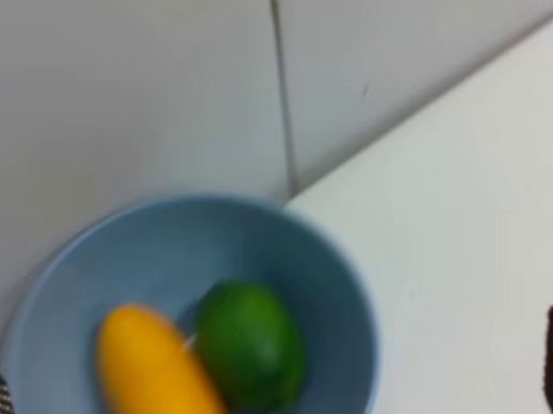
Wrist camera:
From the point at (472, 350), how far is the bowl seen at (321, 253) (cm)? A rough figure will do. Spell it out.
Twelve centimetres

i need the depth for the bowl seen at (321, 253)
Use cm. A rough figure will do. Spell it out.
Forty-one centimetres

how far between the point at (516, 235) and the point at (168, 14)
Use cm. A rough figure will do. Spell it out.
Thirty centimetres

depth of the point at (257, 3)
Use cm. A rough figure will do. Spell it out.
Thirty-eight centimetres

What is the depth value of the point at (472, 350) (cm)? A rough figure will do. Spell it out.
Forty-two centimetres

So how far away from us is the point at (60, 56) in this picture (cm)? A rough figure will do. Spell it out.
Thirty-two centimetres

Depth check: which is nearer the camera, the point at (308, 287) or the point at (168, 14)?
The point at (168, 14)

For this image, determine the depth of the point at (405, 255). Use cm. A rough figure will do. Spell it out.
Forty-seven centimetres

